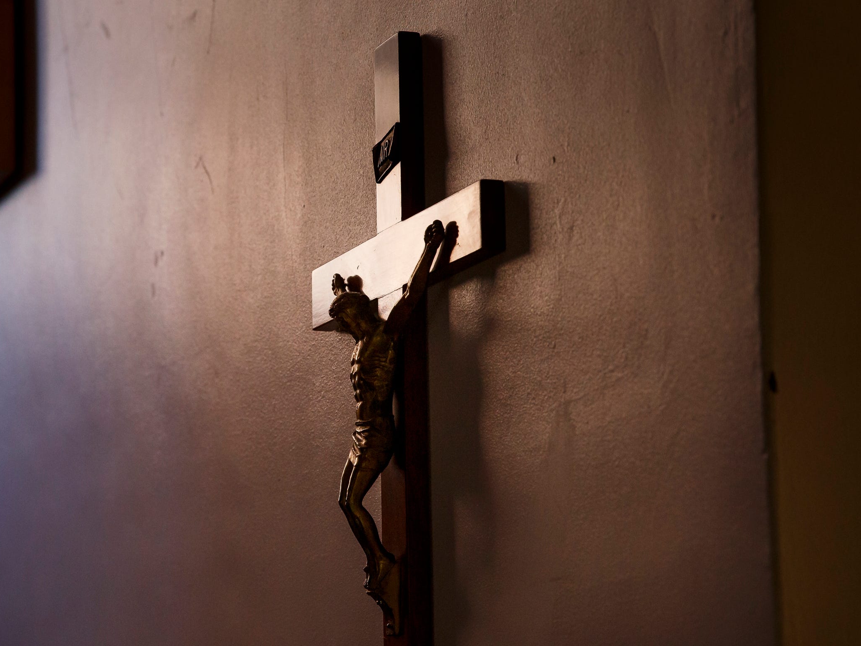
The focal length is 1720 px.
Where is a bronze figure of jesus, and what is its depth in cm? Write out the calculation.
Position in the image: (380, 405)
Endpoints: (386, 630), (427, 226)
Size in the image = sqrt((427 - 386)^2 + (630 - 226)^2) = 406 px
Actual size: about 37.0 cm
Distance = focal length * actual size / size in the image = 1720 * 37.0 / 406 = 156.7 cm
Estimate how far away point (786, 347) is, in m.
1.321
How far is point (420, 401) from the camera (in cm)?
160.0
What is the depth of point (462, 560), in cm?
156.9
